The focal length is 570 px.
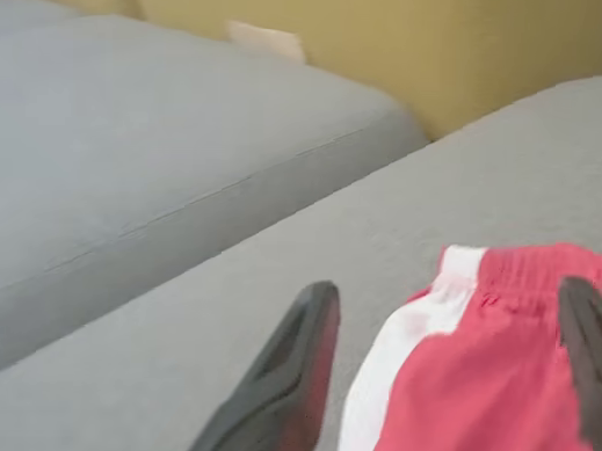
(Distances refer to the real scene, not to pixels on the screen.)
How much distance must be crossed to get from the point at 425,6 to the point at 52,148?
0.451m

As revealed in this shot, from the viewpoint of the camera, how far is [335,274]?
34.7cm

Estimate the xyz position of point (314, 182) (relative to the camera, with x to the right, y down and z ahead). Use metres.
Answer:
(0.017, -0.047, 0.640)

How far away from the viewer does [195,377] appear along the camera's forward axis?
30.0 cm

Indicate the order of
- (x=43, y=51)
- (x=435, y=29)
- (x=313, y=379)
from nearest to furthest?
1. (x=313, y=379)
2. (x=435, y=29)
3. (x=43, y=51)

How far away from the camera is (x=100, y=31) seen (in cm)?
130.0

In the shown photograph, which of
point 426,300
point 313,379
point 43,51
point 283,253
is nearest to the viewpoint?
point 313,379

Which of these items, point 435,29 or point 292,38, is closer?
point 435,29

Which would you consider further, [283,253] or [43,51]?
[43,51]

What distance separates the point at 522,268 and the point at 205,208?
1.380 ft

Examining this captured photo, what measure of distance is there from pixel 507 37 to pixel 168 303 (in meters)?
0.509

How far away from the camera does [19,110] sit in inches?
33.50

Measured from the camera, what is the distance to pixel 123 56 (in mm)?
1042

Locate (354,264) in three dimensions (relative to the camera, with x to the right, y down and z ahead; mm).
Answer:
(33, 24, 351)

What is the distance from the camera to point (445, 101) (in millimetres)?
722

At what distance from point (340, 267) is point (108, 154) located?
391 millimetres

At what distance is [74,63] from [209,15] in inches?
11.64

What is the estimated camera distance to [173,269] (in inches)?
22.80

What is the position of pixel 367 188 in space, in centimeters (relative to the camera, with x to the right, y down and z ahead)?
(5.2, -2.9, 44.8)

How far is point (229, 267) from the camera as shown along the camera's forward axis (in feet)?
1.299

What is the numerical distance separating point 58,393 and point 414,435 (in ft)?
0.707

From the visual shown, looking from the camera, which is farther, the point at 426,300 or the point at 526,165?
the point at 526,165

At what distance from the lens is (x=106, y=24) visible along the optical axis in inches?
54.41
